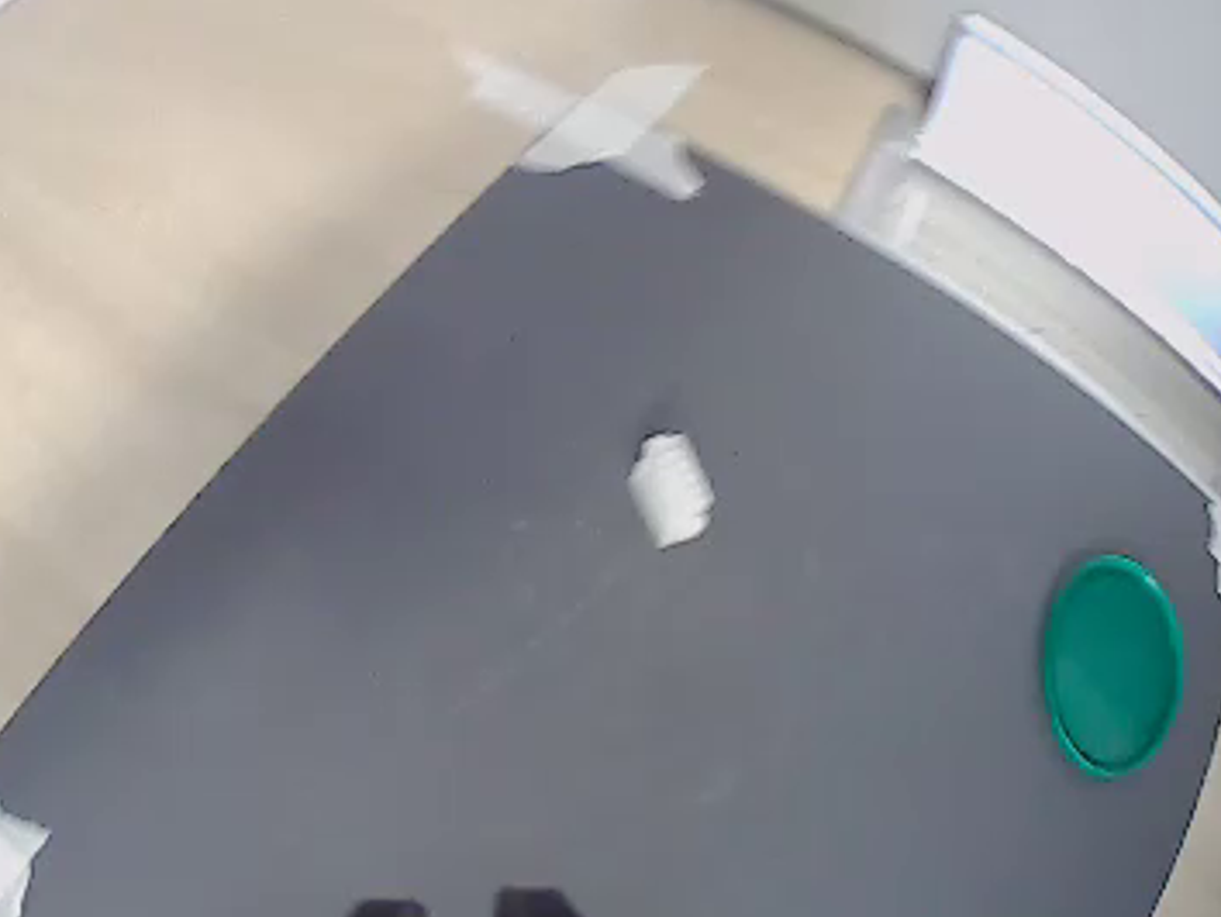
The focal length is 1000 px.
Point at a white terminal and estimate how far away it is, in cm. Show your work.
Location: (667, 487)
Edges: (648, 440), (693, 540)
Span in pixels = √((693 − 648)² + (540 − 440)²) = 110 px
True span ≈ 3.2 cm
Depth = focal length × true span ÷ span in pixels = 1000 × 3.2 ÷ 110 = 29.1 cm
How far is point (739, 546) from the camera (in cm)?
28.7
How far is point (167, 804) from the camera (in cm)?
23.5
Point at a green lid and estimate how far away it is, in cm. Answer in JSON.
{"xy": [1108, 667], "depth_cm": 26.1}
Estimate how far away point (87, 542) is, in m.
0.276
